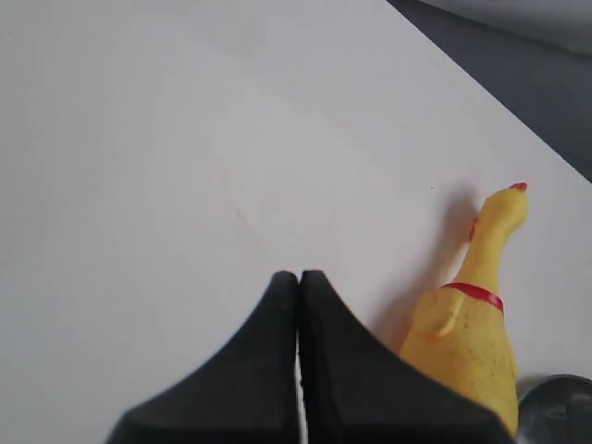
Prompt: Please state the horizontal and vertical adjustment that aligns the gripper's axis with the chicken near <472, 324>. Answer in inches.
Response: right 5.0, then down 5.1

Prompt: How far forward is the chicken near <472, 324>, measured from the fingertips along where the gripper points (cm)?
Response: 18.1

